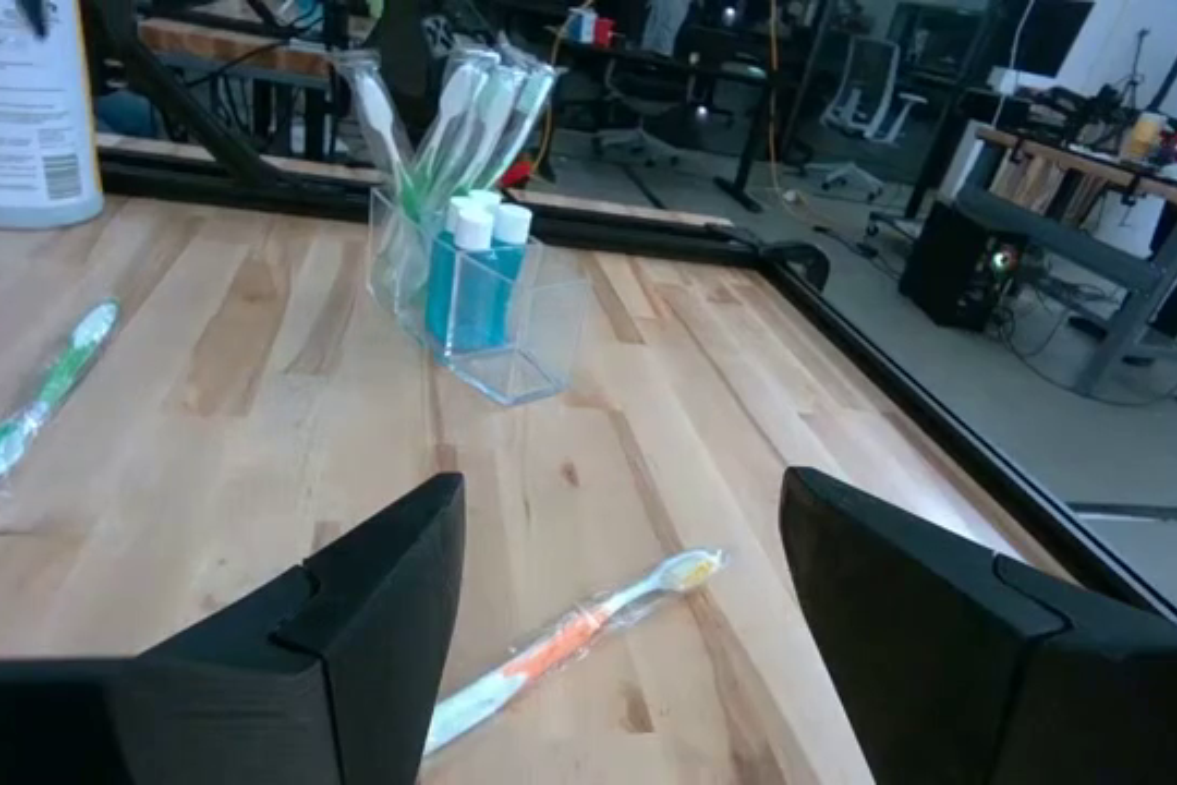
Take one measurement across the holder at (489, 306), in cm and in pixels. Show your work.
Physical size ≈ 16.2 cm
Opposite edges: (368, 274), (578, 340)
Apparent size = √((578 − 368)² + (340 − 274)²) = 220 px
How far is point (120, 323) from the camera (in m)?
0.434
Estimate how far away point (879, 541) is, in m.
0.085
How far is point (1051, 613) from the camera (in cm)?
6.5
